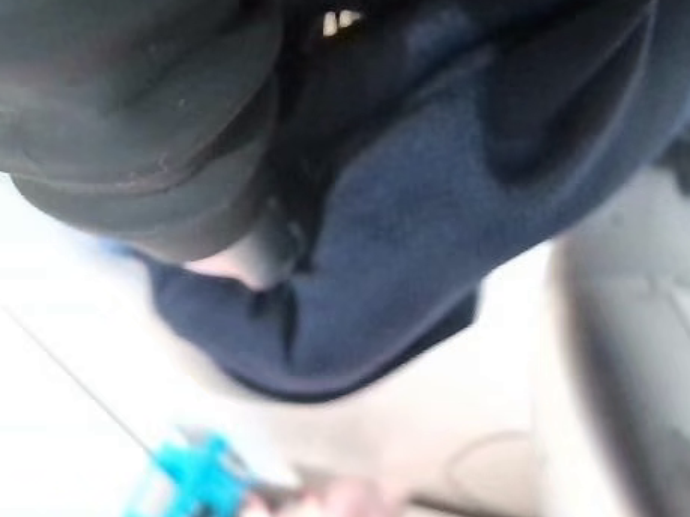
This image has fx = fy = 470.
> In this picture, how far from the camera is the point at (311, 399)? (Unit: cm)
14.1 cm.
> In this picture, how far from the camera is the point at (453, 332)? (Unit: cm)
15.3 cm.
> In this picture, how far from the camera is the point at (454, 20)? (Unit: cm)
8.1 cm.
